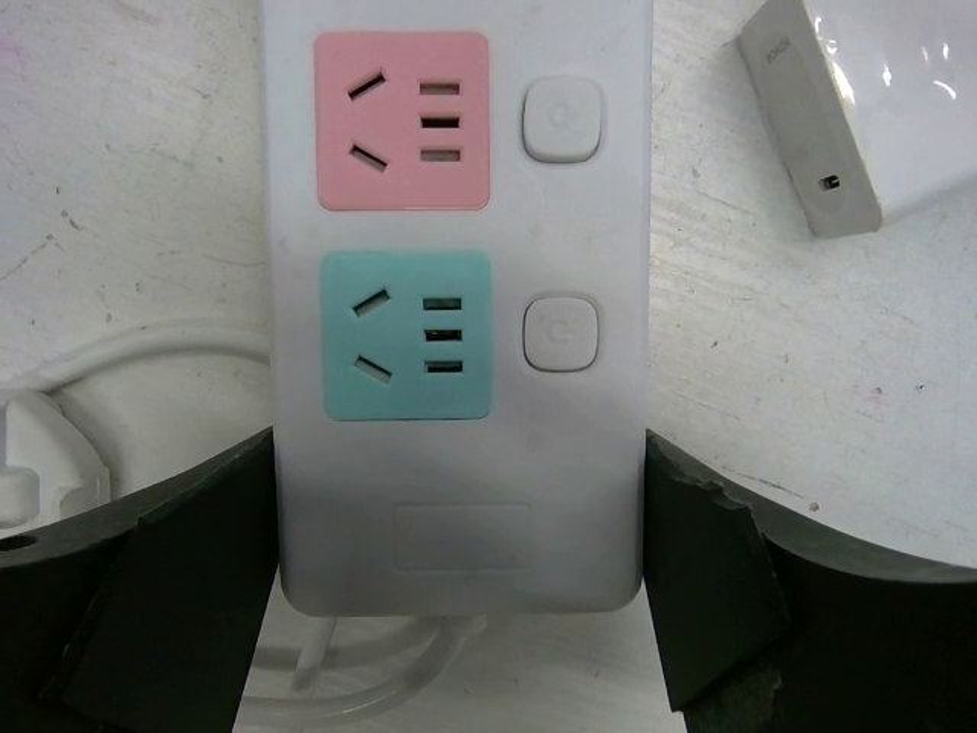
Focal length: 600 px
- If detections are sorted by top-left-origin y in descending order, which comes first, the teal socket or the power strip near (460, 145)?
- The teal socket
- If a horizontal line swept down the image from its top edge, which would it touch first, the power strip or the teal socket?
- The power strip
